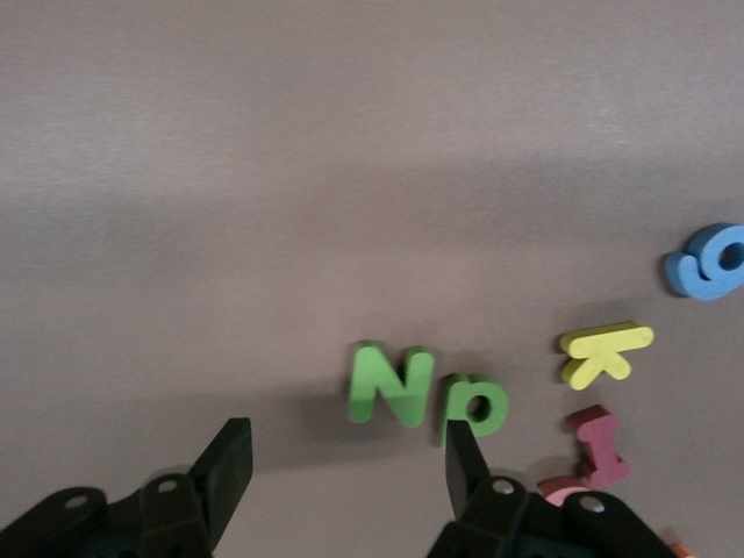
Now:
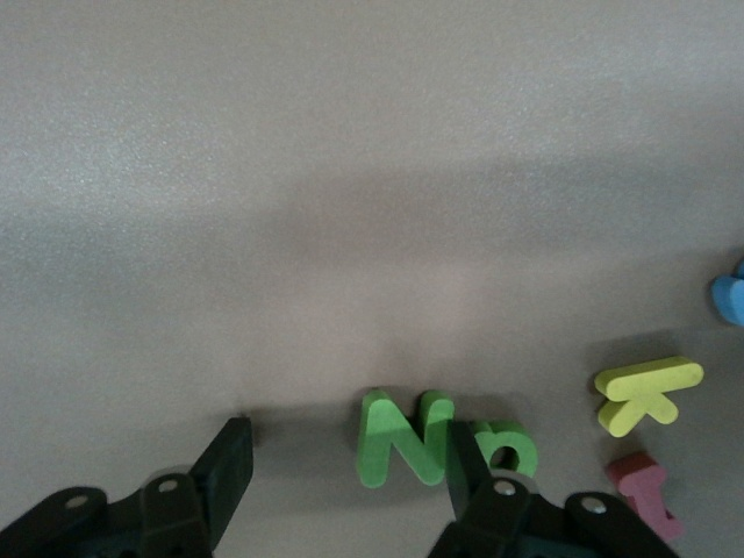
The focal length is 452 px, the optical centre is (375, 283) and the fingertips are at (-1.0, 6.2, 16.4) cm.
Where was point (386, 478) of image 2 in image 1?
[371, 415]
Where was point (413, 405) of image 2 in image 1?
[398, 356]
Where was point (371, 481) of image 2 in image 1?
[357, 417]
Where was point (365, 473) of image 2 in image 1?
[352, 410]
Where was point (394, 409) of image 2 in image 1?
[380, 357]
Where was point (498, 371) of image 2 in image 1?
[476, 331]
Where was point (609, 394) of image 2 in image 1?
[572, 352]
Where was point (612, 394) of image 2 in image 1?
[574, 352]
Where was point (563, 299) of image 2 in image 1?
[537, 272]
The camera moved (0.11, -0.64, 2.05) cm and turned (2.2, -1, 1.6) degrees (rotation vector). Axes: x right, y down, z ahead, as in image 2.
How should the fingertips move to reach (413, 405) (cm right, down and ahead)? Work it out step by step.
Match in image 1: (398, 356)
Lens distortion: small
Corrected for the turn = (398, 356) rotated by (-2.2, 1, -1.6) degrees = (408, 373)
Shift in y = 373 − 405 = -32 px
Pixels from centre = 373 − 283 = 90 px
Depth = (focal length × move down − pixels from centre × move ahead) ÷ shift = (452 × (-0.64) − 90 × 2.05) ÷ (-32) = (-289.28 − 184.5) ÷ (-32) = -473.78 ÷ (-32) = 14.8 cm
Right of the camera = (x − centre x) × depth ÷ focal length = (413 − 375) × 14.8 ÷ 452 = 1.2 cm
Down from the camera = (y − centre y) × depth ÷ focal length = (405 − 283) × 14.8 ÷ 452 = 4.0 cm
Offset = (right, down, depth) − fingertips = (1.2, 4.0, 14.8) − (-1.0, 6.2, 16.4) = (2.2, -2.2, -1.6) cm
Between the fingers? no
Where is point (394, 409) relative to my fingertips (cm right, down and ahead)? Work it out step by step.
Match in image 1: (380, 357)
Lens distortion: small
Corrected for the turn = (380, 357) rotated by (-2.2, 1, -1.6) degrees = (390, 375)
Shift in y = 375 − 409 = -34 px
Pixels from centre = 375 − 283 = 92 px
Depth = (focal length × move down − pixels from centre × move ahead) ÷ shift = (452 × (-0.64) − 92 × 2.05) ÷ (-34) = (-289.28 − 188.6) ÷ (-34) = -477.88 ÷ (-34) = 14.1 cm
Right of the camera = (x − centre x) × depth ÷ focal length = (394 − 375) × 14.1 ÷ 452 = 0.6 cm
Down from the camera = (y − centre y) × depth ÷ focal length = (409 − 283) × 14.1 ÷ 452 = 3.9 cm
Offset = (right, down, depth) − fingertips = (0.6, 3.9, 14.1) − (-1.0, 6.2, 16.4) = (1.6, -2.3, -2.3) cm
Between the fingers? no
